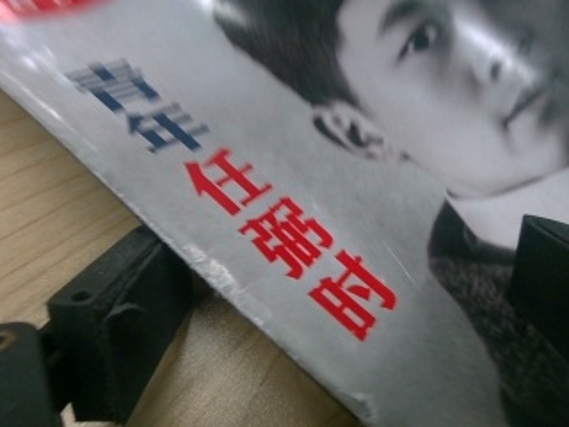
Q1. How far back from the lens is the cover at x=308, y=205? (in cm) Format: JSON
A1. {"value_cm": 10}

